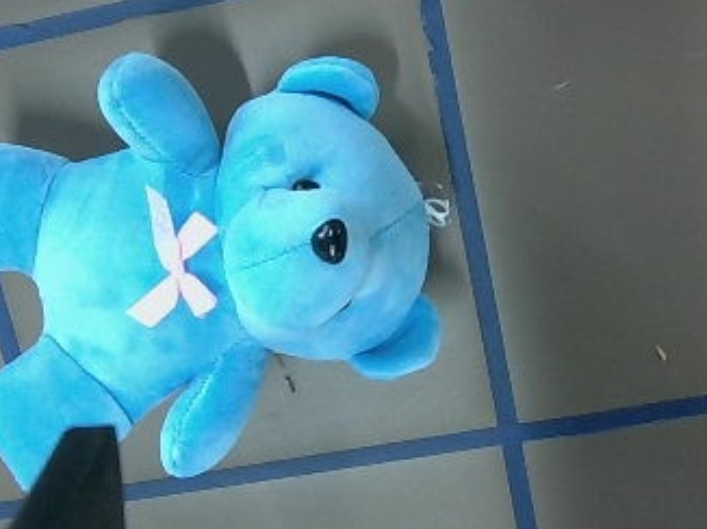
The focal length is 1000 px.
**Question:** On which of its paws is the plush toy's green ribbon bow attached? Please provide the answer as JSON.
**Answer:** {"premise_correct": false, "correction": "The ribbon bow is pale pink, not green, and it is on the toy's chest rather than on a paw."}

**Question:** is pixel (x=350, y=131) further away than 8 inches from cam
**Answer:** yes

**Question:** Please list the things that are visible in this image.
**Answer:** Blue teddy bear, blue lines, dark gripper part

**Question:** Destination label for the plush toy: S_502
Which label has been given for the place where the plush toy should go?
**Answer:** The label given for the plush toy's destination is S_502.

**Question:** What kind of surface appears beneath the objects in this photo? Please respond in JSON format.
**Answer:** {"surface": "flat grey surface", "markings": "blue lines that cross one another"}

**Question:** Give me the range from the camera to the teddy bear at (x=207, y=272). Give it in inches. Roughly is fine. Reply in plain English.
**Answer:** The distance between the lens and the teddy bear at (x=207, y=272) is 16 inches.

